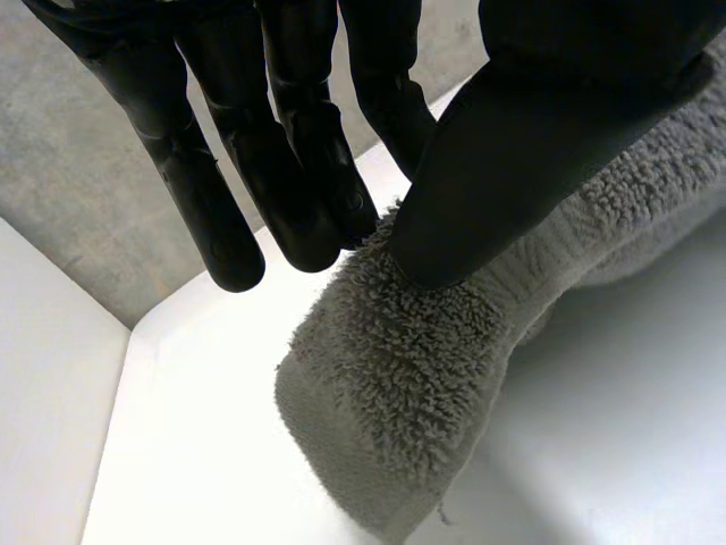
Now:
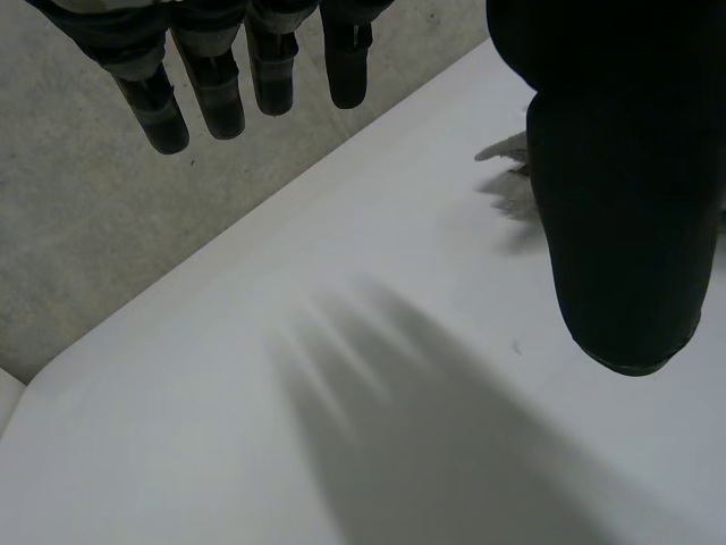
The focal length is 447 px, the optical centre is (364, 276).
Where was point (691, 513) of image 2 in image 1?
[569, 366]
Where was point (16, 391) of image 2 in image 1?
[125, 334]
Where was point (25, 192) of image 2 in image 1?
[134, 179]
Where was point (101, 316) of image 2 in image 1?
[186, 278]
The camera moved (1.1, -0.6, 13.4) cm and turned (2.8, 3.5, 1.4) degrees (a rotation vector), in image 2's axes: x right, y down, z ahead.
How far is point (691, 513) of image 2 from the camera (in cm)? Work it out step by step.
Same point in image 1: (569, 366)
Lens distortion: small
With the camera's turn undone = (569, 366) rotated by (-2.8, -3.5, -1.4) degrees = (541, 382)
Shift in x = 541 − 691 = -150 px
Pixels from centre = 541 − 364 = 177 px
Depth = (focal length × move right − pixels from centre × move ahead) ÷ shift = (447 × 1.1 − 177 × 13.4) ÷ (-150) = (491.7 − 2371.8) ÷ (-150) = -1880.1 ÷ (-150) = 12.5 cm
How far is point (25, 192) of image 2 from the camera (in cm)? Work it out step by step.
Same point in image 1: (134, 179)
Lens distortion: small
With the camera's turn undone = (134, 179) rotated by (-2.8, -3.5, -1.4) degrees = (99, 205)
Shift in x = 99 − 25 = 74 px
Pixels from centre = 99 − 364 = -265 px
Depth = (focal length × move right − pixels from centre × move ahead) ÷ shift = (447 × 1.1 − (-265) × 13.4) ÷ 74 = (491.7 − (-3551)) ÷ 74 = 4042.7 ÷ 74 = 54.6 cm
